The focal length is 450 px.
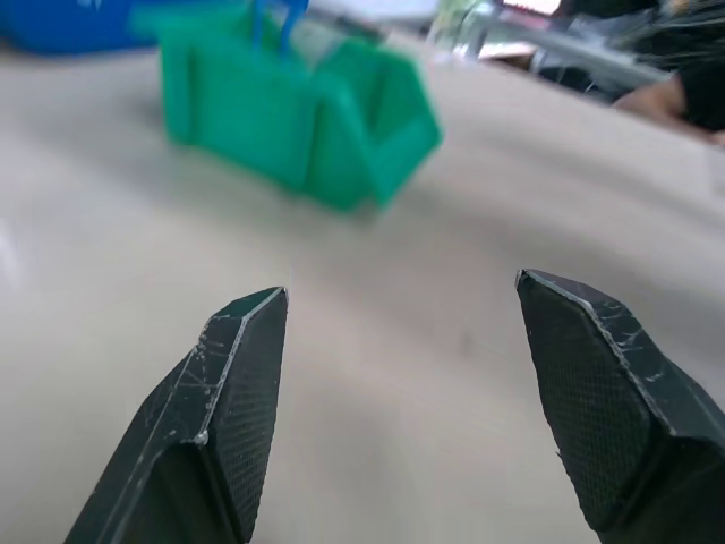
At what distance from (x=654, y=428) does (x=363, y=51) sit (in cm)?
31.5

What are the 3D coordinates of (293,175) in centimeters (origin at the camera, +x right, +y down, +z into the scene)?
(-4.1, -5.9, 26.9)

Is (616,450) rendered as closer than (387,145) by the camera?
Yes

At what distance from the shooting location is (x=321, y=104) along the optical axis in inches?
9.07

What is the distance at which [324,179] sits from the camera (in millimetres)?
259

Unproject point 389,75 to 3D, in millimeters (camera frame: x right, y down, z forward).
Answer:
(19, -141, 315)

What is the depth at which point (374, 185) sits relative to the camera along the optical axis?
242 mm

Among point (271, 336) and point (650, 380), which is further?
point (271, 336)

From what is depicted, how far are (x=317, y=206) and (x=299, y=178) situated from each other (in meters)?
0.024

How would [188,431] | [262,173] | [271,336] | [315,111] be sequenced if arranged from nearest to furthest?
[188,431], [271,336], [315,111], [262,173]

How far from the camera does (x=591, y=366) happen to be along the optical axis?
7.0 cm

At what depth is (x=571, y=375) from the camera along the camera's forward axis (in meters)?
0.077

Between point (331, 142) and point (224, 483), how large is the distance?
0.676 ft

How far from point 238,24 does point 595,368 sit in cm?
33.7

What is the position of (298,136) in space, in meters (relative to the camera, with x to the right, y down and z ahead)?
(-0.036, -0.077, 0.250)

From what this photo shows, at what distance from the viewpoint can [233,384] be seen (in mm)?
67

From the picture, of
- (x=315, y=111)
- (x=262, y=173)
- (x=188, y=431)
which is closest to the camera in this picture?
(x=188, y=431)

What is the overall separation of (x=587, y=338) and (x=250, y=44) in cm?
34.2

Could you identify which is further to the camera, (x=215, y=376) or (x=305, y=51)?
(x=305, y=51)

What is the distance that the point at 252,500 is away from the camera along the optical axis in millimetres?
72

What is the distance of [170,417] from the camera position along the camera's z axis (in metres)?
0.061

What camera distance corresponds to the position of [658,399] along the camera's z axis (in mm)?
59

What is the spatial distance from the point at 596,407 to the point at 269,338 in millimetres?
58
